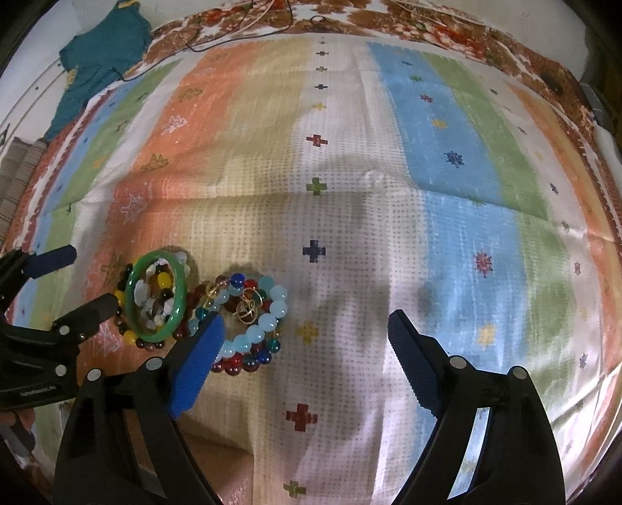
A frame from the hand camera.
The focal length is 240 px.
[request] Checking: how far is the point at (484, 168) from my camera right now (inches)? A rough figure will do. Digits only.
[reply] 8
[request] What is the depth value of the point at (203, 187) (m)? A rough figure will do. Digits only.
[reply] 0.20
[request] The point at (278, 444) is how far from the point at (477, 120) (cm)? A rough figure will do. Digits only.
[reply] 41
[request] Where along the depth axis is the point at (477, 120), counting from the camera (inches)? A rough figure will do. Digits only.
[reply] 9
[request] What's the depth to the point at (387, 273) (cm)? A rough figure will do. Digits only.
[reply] 16
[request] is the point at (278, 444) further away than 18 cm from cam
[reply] no
